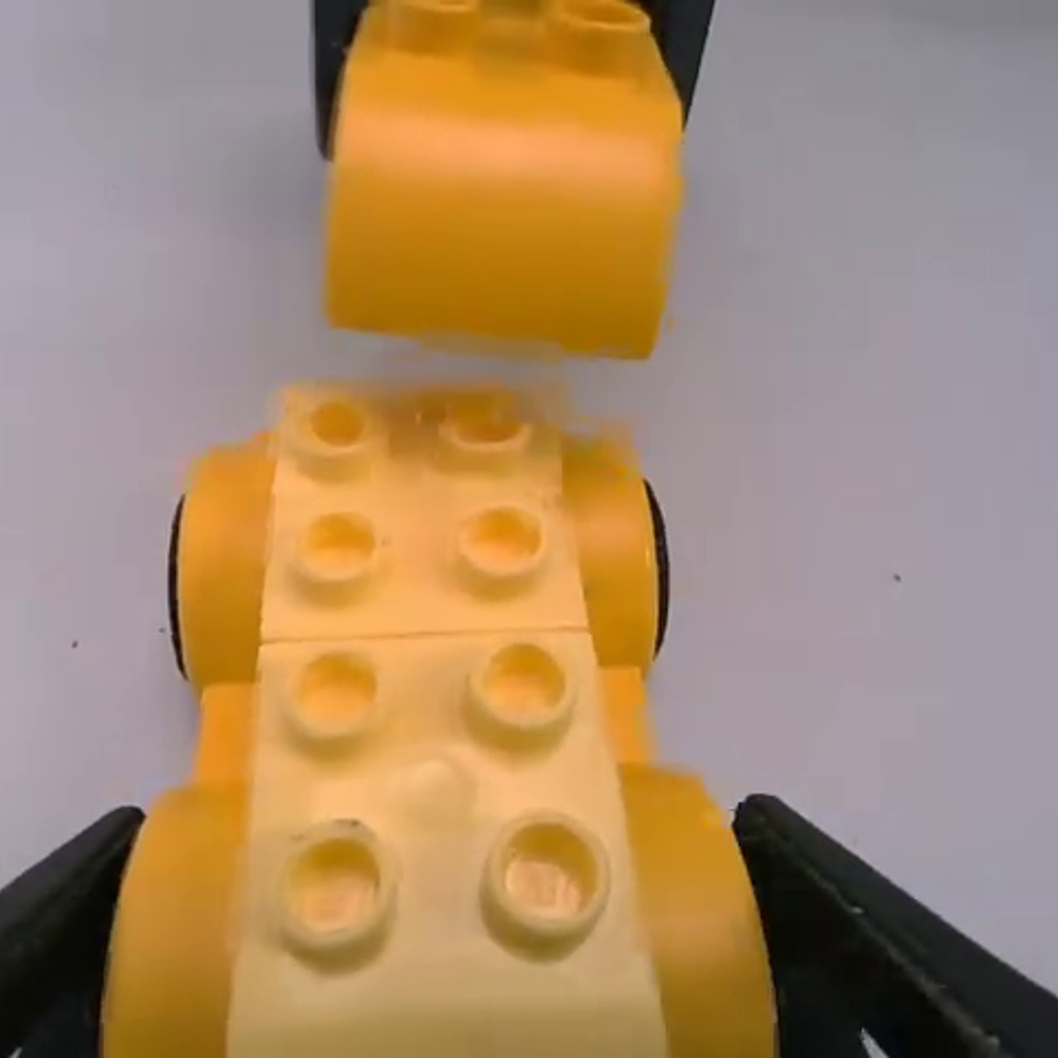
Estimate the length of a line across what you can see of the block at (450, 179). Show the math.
Physical span ≈ 3.3 cm
Edges: (327, 179), (679, 179)
Apparent span = 679 - 327 = 352 px
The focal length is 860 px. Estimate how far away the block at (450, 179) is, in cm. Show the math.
Depth = focal length × physical span / apparent span = 860 × 3.3 / 352 = 8.1 cm
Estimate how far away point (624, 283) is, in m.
0.083
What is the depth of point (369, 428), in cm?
9.9
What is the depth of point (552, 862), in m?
0.072
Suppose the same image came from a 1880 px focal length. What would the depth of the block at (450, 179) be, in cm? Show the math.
Depth = focal length × physical span / apparent span = 1880 × 3.3 / 352 = 17.6 cm
